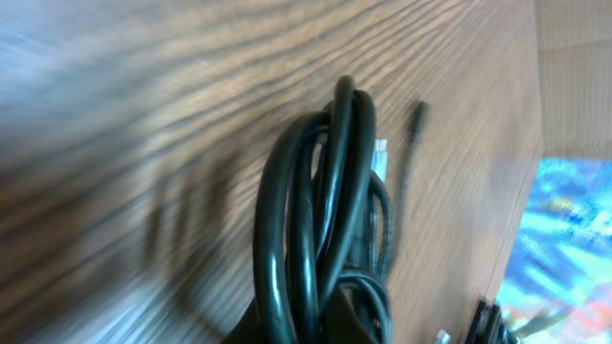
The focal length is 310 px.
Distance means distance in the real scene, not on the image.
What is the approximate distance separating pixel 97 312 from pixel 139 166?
0.145 ft

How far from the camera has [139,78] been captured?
0.094 m

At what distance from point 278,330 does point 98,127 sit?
0.074 metres

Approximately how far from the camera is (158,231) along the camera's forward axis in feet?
0.330

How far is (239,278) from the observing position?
12.4cm

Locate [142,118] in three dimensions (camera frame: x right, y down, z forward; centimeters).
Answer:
(-5.1, -1.7, 9.5)

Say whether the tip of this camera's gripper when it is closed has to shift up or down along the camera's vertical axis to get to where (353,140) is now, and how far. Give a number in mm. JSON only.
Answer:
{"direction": "up", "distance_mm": 42}

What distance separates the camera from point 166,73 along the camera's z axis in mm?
100

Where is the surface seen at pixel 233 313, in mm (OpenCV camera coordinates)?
(-29, 56, 122)

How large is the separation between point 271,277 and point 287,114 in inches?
3.46

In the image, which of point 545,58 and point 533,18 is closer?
point 533,18

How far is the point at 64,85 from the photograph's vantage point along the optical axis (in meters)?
0.082

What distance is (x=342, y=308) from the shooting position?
0.221 feet

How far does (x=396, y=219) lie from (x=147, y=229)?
156 mm

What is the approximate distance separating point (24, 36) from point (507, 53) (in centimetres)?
46.0

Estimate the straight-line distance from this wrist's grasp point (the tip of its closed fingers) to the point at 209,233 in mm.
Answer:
41

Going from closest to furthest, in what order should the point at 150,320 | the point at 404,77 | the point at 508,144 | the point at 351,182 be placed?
the point at 351,182 < the point at 150,320 < the point at 404,77 < the point at 508,144

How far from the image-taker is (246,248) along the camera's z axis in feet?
0.411

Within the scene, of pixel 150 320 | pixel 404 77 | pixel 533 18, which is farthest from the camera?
pixel 533 18

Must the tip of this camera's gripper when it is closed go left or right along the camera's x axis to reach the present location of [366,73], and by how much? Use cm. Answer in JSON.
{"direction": "right", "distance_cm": 3.5}

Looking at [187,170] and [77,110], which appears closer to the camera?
[77,110]

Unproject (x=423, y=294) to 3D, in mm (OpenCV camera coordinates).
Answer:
(92, 97, 245)

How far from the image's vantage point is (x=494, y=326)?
329 mm

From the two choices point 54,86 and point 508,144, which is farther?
point 508,144

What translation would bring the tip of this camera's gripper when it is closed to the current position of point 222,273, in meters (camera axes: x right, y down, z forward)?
(-0.031, 0.005, 0.023)

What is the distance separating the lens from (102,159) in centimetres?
8.9

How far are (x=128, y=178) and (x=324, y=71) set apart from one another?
10.0cm
